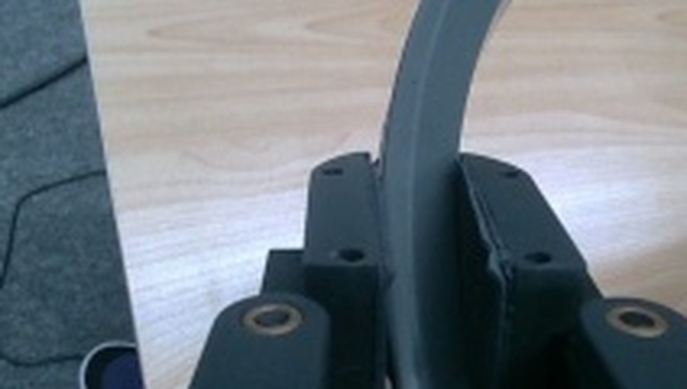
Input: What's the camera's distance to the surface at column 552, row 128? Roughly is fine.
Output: Approximately 0.37 m
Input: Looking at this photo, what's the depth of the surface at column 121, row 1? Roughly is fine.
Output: Approximately 0.34 m
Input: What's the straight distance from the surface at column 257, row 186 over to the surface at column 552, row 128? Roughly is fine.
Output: Approximately 0.16 m
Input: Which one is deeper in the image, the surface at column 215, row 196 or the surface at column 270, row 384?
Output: The surface at column 215, row 196
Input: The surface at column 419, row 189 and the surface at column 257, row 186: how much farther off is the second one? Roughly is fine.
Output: Approximately 0.22 m
